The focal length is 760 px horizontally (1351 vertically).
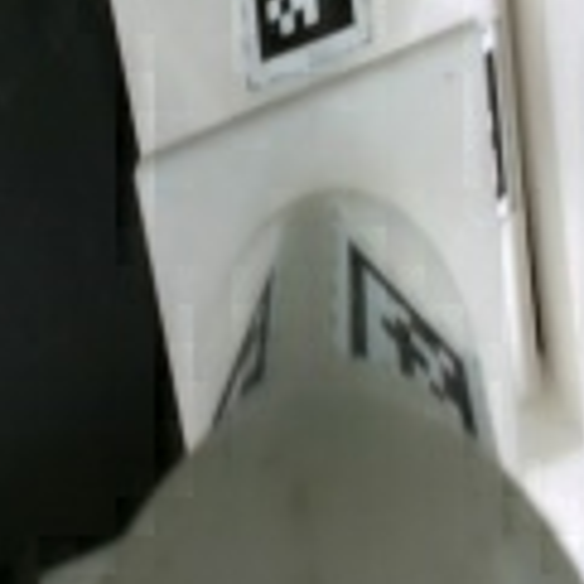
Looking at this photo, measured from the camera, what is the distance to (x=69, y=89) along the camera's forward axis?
0.599 feet

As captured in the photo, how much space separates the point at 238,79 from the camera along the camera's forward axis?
167 mm

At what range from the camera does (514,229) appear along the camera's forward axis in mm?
179

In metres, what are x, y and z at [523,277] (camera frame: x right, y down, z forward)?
(0.054, -0.002, 0.181)

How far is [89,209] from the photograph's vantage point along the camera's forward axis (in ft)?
0.619

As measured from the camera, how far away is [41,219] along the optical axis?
18.9 centimetres

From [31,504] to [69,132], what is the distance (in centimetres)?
5.9

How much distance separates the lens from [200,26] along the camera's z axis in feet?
0.549

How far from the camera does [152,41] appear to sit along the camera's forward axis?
6.70 inches

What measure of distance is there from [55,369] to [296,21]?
0.083 meters

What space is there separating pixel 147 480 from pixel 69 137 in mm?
55

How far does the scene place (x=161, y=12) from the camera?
0.169m

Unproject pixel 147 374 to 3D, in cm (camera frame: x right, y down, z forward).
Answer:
(-3.8, 1.2, 19.8)

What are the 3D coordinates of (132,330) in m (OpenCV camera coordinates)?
(-0.041, 0.006, 0.195)

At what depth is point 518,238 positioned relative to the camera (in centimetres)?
17.9

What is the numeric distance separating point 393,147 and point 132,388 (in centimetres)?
9.4
